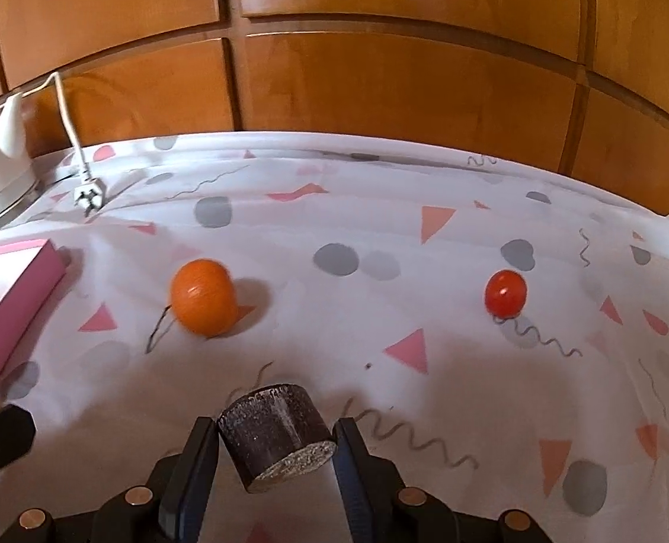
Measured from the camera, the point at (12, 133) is 28.8cm away.
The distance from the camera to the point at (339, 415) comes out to 15.7cm.
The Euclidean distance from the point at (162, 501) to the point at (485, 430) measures 14.6cm.
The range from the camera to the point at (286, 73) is 35.6cm.
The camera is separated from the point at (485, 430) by 15.3cm.
